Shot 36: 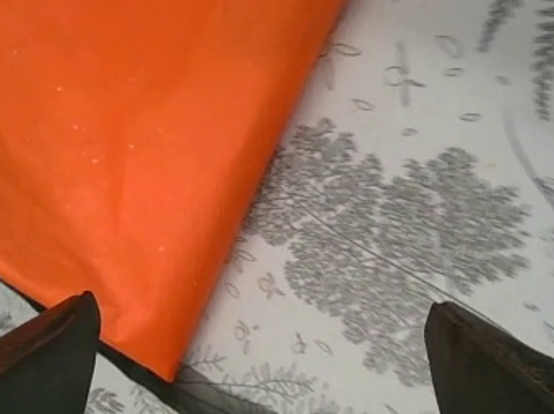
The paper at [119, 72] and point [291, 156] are 0.071 m apart.
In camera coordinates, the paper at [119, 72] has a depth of 0.236 m.
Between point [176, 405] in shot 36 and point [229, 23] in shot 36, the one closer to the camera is point [229, 23] in shot 36.
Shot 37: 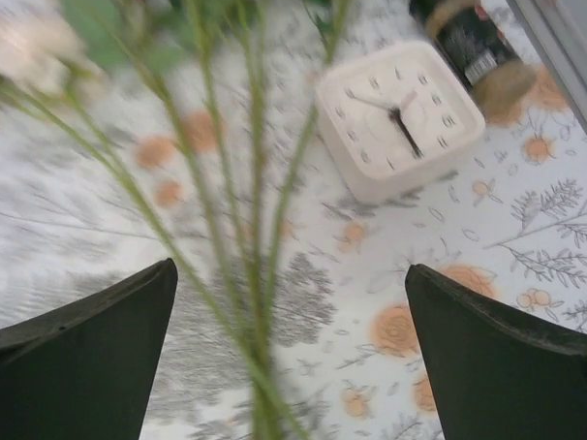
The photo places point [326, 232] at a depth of 0.258 m.
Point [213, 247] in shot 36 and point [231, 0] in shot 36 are 0.096 m apart.
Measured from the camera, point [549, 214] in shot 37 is 0.242 m away.
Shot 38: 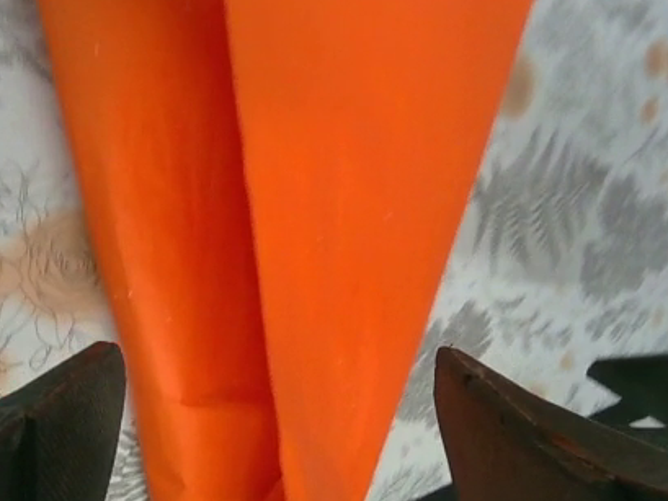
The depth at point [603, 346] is 0.548 m.
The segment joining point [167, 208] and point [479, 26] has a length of 0.178 m.
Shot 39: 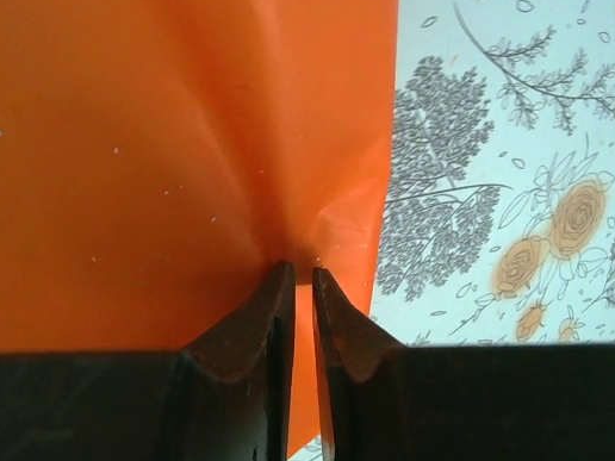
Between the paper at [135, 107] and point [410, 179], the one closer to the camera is the paper at [135, 107].
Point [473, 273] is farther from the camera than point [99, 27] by 0.102 m.
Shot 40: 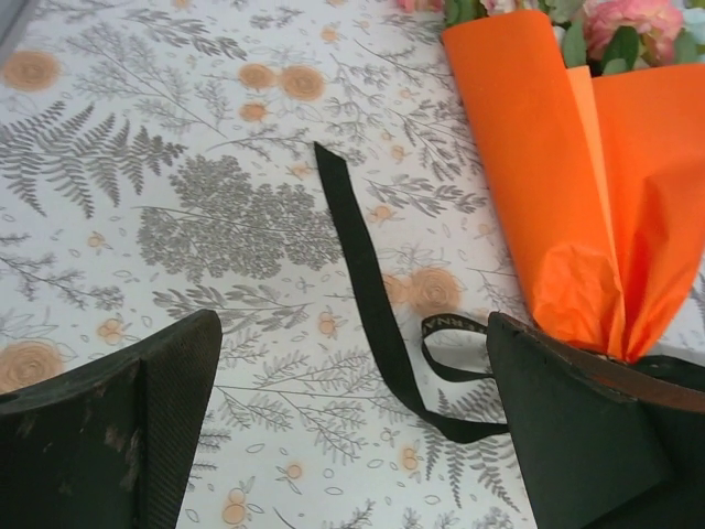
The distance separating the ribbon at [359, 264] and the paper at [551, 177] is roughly 0.165 m.
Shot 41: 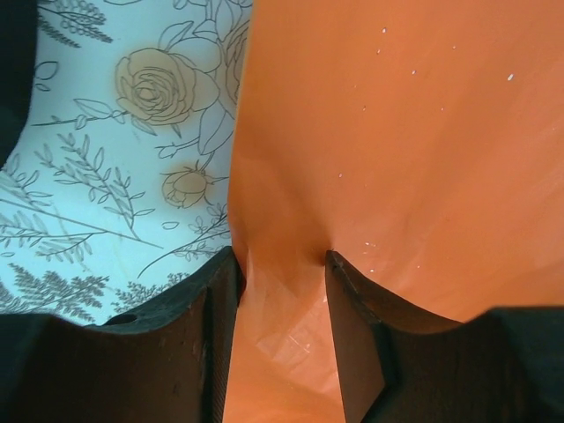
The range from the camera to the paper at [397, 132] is 0.135 m.
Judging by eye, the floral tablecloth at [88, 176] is 0.133 m from the camera.
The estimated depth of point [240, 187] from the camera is 0.141 m.
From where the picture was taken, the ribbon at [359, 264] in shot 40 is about 0.336 m away.
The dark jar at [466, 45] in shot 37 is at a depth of 0.250 m.
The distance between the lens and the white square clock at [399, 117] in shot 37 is 0.242 m.
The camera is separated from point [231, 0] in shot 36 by 0.208 m.
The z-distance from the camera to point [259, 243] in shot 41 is 0.153 m.
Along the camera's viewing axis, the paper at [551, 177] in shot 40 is 0.335 m out.
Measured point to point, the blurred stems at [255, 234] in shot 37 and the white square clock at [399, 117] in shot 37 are 0.122 m apart.
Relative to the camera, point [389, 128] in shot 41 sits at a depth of 0.134 m.
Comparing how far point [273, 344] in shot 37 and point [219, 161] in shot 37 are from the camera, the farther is point [219, 161] in shot 37.
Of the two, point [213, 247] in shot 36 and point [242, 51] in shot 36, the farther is point [213, 247] in shot 36.
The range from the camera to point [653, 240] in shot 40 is 0.339 m.
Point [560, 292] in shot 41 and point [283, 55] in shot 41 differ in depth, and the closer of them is point [283, 55] in shot 41.
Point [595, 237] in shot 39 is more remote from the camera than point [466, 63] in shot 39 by 0.079 m.
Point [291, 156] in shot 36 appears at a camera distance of 0.246 m.
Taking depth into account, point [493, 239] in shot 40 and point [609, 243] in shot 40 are 0.086 m apart.
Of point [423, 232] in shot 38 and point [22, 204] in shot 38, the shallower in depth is point [22, 204] in shot 38.
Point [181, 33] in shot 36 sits 0.220 m from the camera.
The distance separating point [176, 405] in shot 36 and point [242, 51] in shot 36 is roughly 0.182 m.
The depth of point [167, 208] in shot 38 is 0.237 m.
